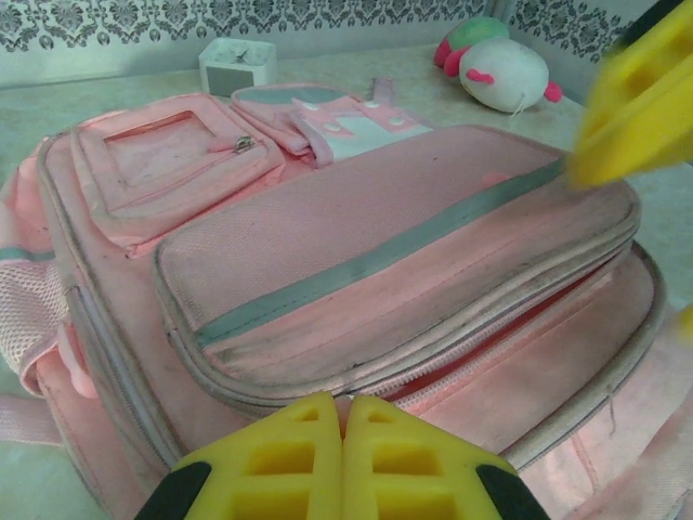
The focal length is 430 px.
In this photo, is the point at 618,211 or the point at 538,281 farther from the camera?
the point at 618,211

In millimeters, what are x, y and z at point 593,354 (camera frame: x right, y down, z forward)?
(97, 35, 161)

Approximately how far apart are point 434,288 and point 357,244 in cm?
4.8

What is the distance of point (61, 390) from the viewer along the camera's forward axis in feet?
0.710

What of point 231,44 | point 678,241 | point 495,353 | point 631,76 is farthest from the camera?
point 231,44

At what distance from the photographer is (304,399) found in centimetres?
9.0

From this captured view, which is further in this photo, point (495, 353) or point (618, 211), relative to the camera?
point (618, 211)

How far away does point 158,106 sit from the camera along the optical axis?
326 millimetres

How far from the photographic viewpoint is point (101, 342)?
0.616 feet

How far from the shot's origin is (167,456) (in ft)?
0.490

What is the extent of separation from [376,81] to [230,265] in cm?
48.7

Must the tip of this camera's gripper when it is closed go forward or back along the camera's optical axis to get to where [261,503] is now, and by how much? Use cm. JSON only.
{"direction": "back", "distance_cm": 3.4}

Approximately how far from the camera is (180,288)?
179 millimetres

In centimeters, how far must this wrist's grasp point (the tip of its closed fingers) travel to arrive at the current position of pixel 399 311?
6.2

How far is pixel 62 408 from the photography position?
212 millimetres

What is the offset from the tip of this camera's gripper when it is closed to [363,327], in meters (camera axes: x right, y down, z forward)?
(0.007, -0.012, 0.053)

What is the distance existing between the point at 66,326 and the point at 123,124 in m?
0.170

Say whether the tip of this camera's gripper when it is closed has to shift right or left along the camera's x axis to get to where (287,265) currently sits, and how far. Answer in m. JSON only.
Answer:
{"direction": "left", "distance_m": 0.023}

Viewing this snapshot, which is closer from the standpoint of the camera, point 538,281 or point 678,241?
point 538,281

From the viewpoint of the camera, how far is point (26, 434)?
9.09 inches

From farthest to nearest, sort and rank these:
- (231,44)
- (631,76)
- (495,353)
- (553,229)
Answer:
1. (231,44)
2. (553,229)
3. (495,353)
4. (631,76)

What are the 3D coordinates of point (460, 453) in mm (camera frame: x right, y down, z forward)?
(19, 30, 67)

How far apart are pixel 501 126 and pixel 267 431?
581 mm

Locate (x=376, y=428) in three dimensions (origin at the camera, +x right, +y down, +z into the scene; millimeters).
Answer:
(7, 29, 75)

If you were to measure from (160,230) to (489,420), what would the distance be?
0.606ft

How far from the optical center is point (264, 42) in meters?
0.611

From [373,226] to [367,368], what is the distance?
8.7cm
